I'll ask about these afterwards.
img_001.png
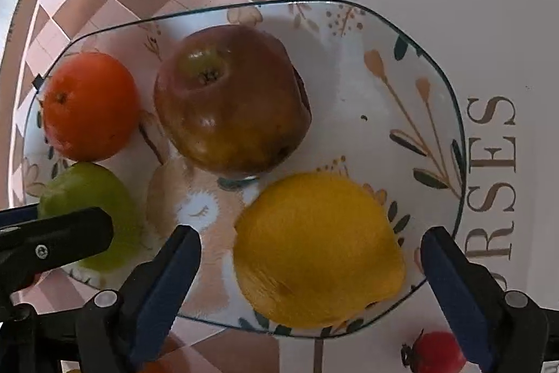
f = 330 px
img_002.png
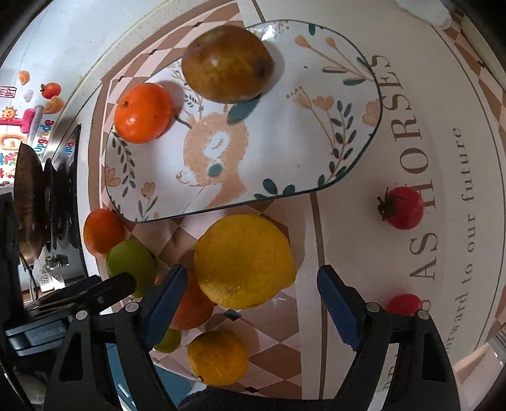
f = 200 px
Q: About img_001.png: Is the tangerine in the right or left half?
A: Left.
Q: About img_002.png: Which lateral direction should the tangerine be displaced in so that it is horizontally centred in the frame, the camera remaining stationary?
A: Right.
